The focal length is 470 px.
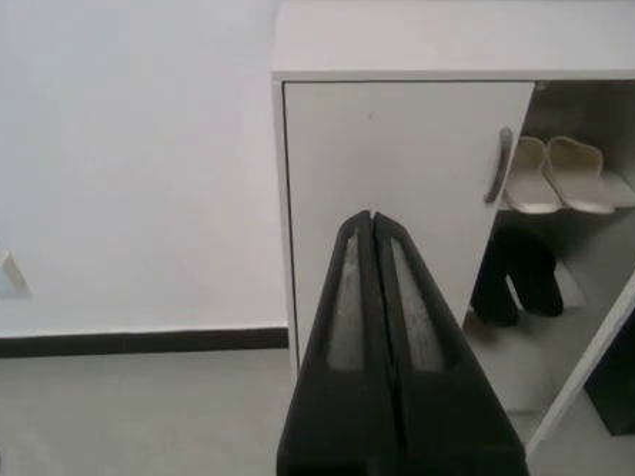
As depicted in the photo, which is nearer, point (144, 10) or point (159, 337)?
point (144, 10)

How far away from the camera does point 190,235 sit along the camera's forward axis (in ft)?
3.027

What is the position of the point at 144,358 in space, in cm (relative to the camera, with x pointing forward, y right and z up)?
(112.1, -41.1, -28.7)

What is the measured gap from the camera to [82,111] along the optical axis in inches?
29.76

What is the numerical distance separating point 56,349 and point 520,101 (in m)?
1.108

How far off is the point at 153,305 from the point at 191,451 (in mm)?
319

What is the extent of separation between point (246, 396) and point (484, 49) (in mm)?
859

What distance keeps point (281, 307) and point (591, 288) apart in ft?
2.043

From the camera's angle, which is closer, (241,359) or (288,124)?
(288,124)

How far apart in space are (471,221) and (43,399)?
100.8cm

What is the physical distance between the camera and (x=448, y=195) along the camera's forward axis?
541mm

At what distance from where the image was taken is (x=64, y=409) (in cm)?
103.5

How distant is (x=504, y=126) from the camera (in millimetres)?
488

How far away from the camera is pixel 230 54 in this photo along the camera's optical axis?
708 mm

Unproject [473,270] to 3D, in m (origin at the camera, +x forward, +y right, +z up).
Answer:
(0.625, 0.209, -0.043)

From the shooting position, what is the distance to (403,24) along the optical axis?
0.559m

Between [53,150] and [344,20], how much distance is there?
0.535 metres

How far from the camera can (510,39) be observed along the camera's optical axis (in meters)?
0.523

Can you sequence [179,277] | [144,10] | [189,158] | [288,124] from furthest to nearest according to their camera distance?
1. [179,277]
2. [189,158]
3. [144,10]
4. [288,124]

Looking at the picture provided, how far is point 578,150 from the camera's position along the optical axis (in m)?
0.685

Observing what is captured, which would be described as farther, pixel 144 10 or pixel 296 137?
pixel 144 10

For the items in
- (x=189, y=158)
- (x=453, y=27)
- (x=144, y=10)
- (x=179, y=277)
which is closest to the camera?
(x=453, y=27)

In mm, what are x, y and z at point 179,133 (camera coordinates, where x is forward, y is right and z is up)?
(784, -228, 173)
